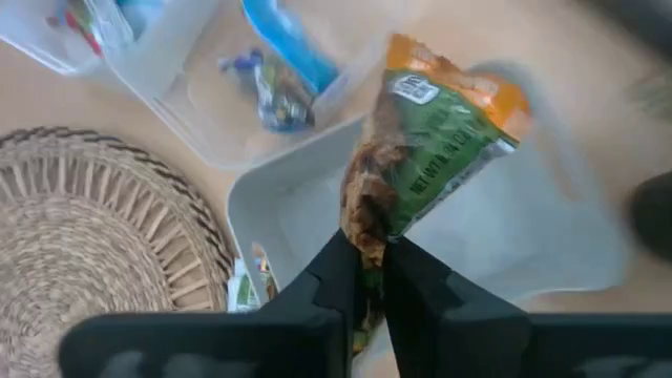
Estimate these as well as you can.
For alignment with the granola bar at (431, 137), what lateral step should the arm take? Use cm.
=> Maybe 1.2 cm right.
